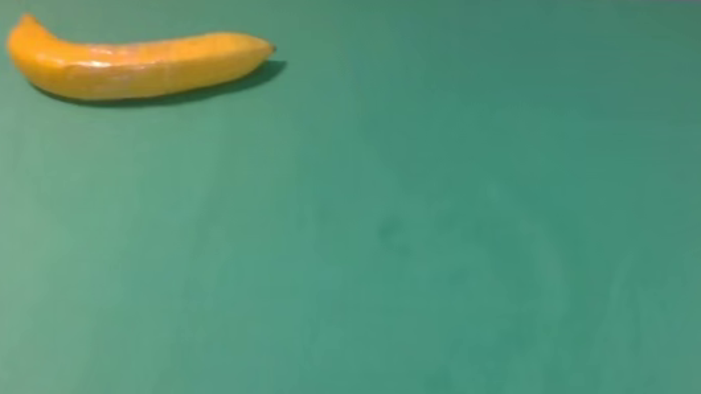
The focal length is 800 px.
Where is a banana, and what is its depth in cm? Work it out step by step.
Pixel: (132, 65)
Edges: (10, 54), (247, 74)
Apparent size = √((247 - 10)² + (74 - 54)²) = 238 px
True size ≈ 16.1 cm
Depth = focal length × true size / apparent size = 800 × 16.1 / 238 = 54.1 cm
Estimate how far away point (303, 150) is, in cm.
53.6
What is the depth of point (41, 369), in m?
0.424
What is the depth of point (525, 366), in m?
0.425
